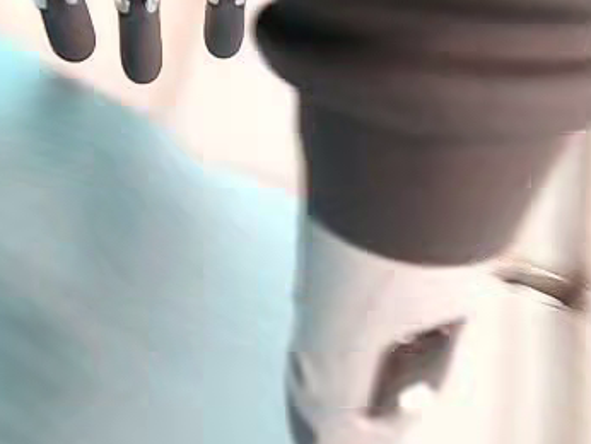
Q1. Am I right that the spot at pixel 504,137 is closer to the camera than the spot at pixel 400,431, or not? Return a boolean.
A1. True

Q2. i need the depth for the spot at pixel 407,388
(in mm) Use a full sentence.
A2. Seen from the camera, the spot at pixel 407,388 lies at a depth of 81 mm.

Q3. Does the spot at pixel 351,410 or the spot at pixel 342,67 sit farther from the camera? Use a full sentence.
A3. Checking the spot at pixel 351,410 against the spot at pixel 342,67, the farther from the camera turns out to be the spot at pixel 351,410.

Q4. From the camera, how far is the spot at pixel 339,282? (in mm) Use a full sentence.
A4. The spot at pixel 339,282 lies at roughly 64 mm from the camera.

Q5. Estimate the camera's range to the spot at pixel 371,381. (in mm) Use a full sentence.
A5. The camera is separated from the spot at pixel 371,381 by 77 mm.

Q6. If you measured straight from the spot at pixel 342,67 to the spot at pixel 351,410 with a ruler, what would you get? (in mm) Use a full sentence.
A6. The vector from the spot at pixel 342,67 to the spot at pixel 351,410 has a length of 50 mm.

